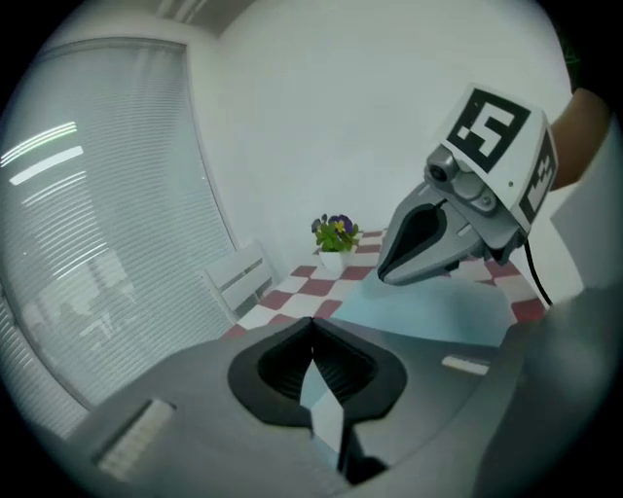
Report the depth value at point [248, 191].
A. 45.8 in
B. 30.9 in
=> B
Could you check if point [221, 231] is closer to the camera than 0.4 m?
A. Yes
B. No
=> B
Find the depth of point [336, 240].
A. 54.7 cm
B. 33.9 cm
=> B
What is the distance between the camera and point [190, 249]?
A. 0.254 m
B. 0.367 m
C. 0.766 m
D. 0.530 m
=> D
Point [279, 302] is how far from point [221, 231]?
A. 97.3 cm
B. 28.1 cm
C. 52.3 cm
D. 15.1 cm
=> C
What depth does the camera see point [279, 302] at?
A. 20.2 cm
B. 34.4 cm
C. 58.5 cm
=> B
